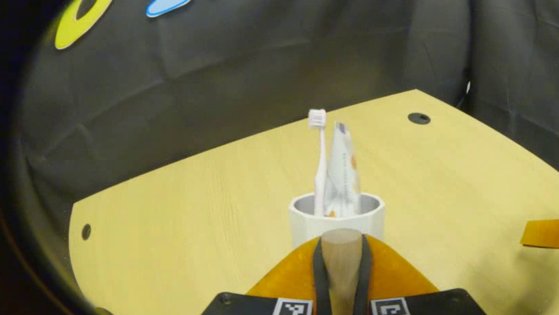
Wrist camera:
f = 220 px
<question>the cloth wall at pixel (281, 47) further from lens than the surface at (441, 78)</question>
<answer>No</answer>
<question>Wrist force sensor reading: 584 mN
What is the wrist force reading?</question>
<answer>The wrist force sensor reads 584 mN.</answer>
<question>Depth check: which is nearer the camera, the surface at (389, 221) or the surface at (362, 145)?</question>
<answer>The surface at (389, 221)</answer>
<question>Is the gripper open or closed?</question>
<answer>Closed, or nearly so.</answer>
<question>Depth check: is the surface at (414, 201) in front of the surface at (360, 39) from the camera's point of view?</question>
<answer>Yes</answer>
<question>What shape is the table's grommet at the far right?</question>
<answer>It looks like a dark oval.</answer>
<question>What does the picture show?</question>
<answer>A gripper with orange fingers is in front of a white cup holding a toothbrush and a tube on a light wooden table, with dark fabric behind it.</answer>
<question>How much distance separates the camera from the surface at (378, 167)? Round it.</question>
<answer>35 centimetres</answer>
